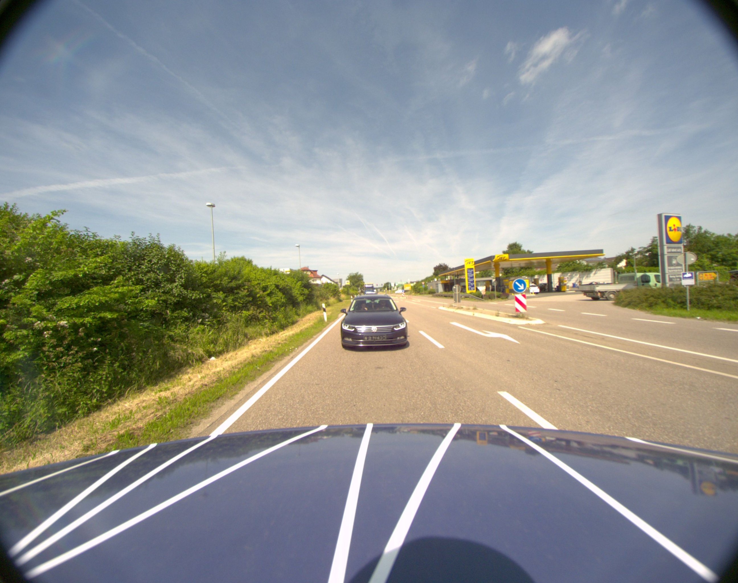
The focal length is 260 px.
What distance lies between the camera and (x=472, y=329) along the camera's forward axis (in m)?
10.4

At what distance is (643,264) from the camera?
5290 centimetres

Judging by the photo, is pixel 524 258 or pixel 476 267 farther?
pixel 476 267

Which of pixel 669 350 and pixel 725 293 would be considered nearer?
pixel 669 350

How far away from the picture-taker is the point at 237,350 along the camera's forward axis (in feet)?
31.1

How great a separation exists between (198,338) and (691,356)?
43.1 ft

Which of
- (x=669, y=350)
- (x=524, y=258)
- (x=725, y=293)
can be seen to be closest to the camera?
(x=669, y=350)

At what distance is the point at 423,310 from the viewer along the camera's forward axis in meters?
21.4

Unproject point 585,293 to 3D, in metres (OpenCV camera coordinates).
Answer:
(19.03, -0.04, 22.94)

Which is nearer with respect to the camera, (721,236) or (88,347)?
(88,347)

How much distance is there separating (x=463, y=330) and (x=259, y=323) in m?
9.74

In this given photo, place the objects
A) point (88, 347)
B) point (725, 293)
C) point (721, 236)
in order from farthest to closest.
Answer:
point (721, 236) > point (725, 293) > point (88, 347)

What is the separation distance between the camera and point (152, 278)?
313 inches

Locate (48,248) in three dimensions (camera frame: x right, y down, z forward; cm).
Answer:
(-742, -107, 598)

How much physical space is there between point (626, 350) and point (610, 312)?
11.4 metres

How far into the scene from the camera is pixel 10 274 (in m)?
4.71

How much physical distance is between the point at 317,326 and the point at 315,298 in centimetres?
1544

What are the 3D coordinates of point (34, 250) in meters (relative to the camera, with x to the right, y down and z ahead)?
(-6.56, -0.85, 5.05)

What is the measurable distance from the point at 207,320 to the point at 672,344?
14438 millimetres

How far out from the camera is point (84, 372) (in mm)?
4804

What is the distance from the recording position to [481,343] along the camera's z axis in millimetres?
7911

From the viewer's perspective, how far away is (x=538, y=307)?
1944cm

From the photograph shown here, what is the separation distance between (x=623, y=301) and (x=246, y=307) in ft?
75.8
